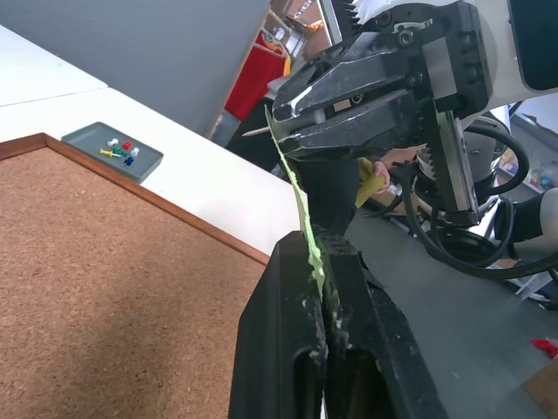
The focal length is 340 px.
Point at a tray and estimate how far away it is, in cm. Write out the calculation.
Location: (90, 139)
Edge pixels: (79, 129), (153, 170)
Size in pixels = sqrt((153 - 79)^2 + (170 - 129)^2) = 85 px
Real size: about 9.6 cm
Depth = focal length * real size / size in pixels = 340 * 9.6 / 85 = 38.4 cm
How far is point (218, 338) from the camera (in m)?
0.24
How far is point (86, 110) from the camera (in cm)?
48.0
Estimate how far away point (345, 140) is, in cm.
10.7
